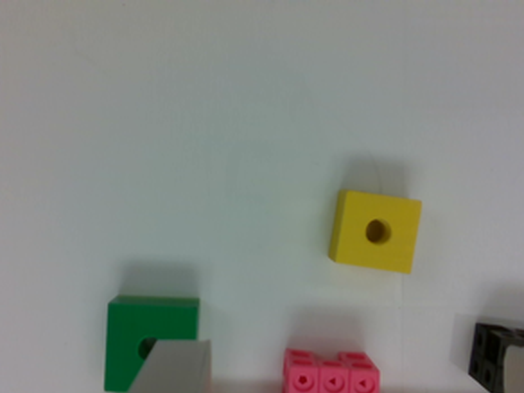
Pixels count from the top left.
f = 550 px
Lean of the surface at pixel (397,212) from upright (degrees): 89
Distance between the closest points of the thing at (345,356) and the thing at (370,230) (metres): 0.062
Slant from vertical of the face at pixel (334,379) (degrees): 87
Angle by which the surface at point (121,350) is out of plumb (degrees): 87
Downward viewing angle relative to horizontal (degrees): 87
